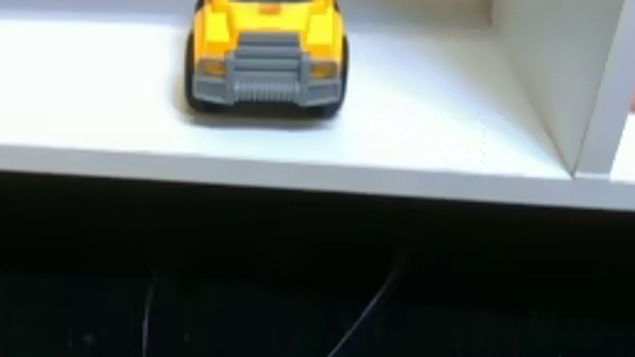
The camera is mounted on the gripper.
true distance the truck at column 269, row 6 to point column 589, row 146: 12.4 cm
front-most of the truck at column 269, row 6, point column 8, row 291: the truck at column 269, row 6
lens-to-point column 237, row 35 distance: 29.5 cm
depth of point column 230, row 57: 29.6 cm
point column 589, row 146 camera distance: 30.0 cm
